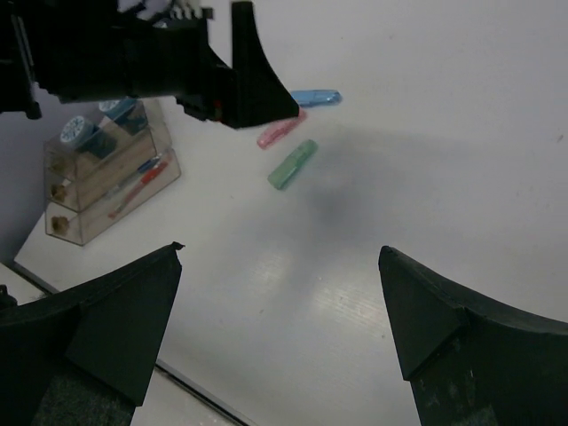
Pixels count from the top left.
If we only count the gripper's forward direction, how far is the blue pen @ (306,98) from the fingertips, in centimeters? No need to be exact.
~38 centimeters.

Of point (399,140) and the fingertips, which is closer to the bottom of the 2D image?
The fingertips.

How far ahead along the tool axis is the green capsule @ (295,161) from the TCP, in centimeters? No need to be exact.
~28 centimeters.

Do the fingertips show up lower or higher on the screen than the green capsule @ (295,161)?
Lower.

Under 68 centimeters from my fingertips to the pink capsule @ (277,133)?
Yes.

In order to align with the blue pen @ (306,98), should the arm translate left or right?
Right.

